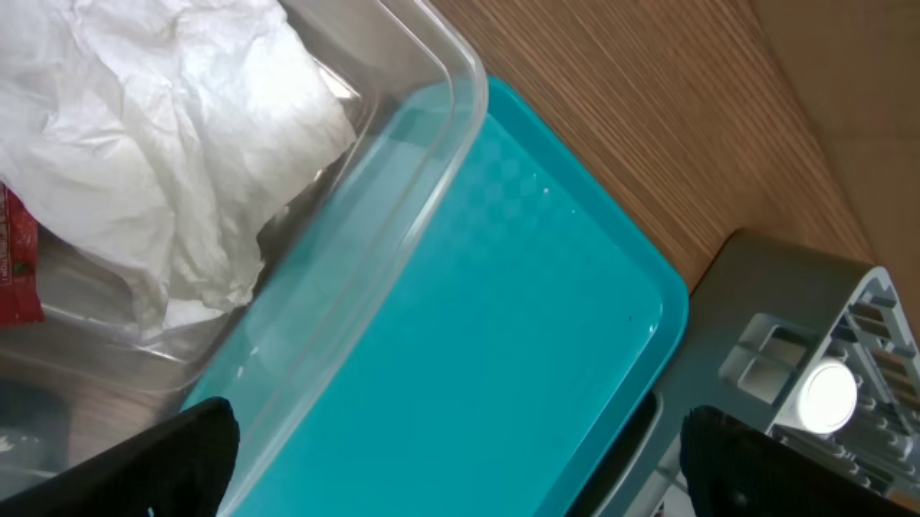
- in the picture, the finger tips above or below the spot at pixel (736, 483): Above.
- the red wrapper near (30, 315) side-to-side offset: 147 millimetres to the left.
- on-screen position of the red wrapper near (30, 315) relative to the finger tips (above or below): Above.
